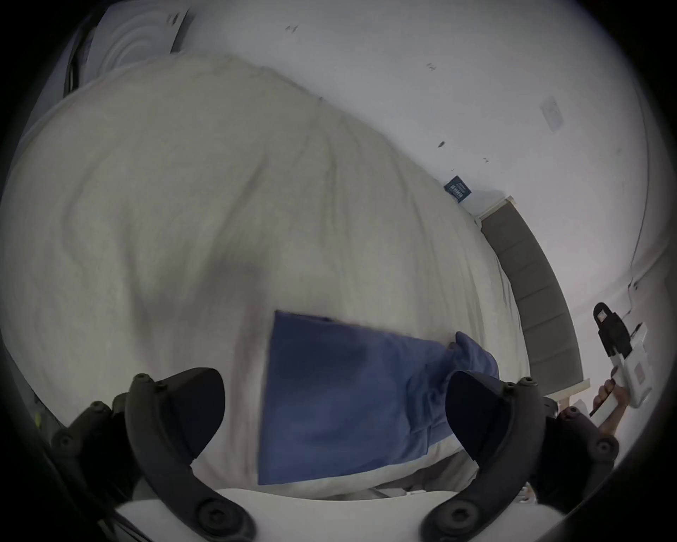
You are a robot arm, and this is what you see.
Q1. Give me the direct distance from pixel (354,265) to pixel (416,267). [inches] Just the number.
A1. 6.0

Q2. Which one is less deep in the scene, pixel (354,265) or pixel (178,295)?
A2. pixel (178,295)

Q3. Estimate how far from the lens pixel (300,373) is. [inches] Just the number.
A3. 6.2

